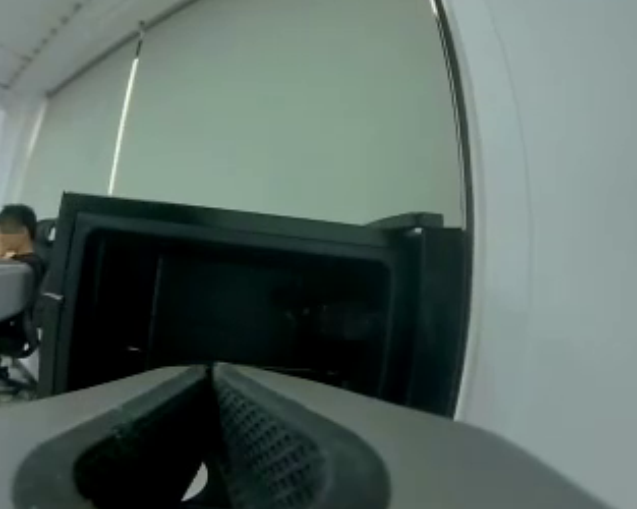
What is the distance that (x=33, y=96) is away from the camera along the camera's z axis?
1937mm

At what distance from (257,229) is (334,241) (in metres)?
0.082

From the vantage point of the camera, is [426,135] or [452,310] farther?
[426,135]

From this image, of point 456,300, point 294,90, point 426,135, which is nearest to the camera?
point 456,300

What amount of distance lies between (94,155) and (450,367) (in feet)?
7.418

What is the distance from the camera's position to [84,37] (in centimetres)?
157.4

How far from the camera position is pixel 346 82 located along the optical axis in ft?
3.544

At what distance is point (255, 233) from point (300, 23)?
1.309 metres

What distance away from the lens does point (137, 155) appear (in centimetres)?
148.5

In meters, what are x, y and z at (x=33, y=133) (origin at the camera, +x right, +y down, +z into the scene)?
(-2.813, -1.212, 2.024)

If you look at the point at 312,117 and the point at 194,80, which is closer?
the point at 312,117

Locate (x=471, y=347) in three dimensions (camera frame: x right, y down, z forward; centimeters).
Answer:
(35.8, 21.3, 72.3)

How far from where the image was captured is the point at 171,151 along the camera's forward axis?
1.379 metres

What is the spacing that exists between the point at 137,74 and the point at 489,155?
2.042 m

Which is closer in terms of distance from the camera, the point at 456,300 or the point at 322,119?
the point at 456,300

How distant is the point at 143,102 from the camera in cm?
151.0

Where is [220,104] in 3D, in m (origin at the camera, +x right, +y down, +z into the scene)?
(-0.430, -0.712, 1.287)

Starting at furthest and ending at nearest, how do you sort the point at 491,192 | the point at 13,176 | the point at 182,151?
the point at 13,176
the point at 182,151
the point at 491,192

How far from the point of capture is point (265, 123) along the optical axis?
47.01 inches

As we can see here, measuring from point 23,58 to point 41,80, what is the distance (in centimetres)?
31.2

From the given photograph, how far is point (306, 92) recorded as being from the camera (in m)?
1.136

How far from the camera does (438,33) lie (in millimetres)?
965

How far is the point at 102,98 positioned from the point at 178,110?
3.159 feet
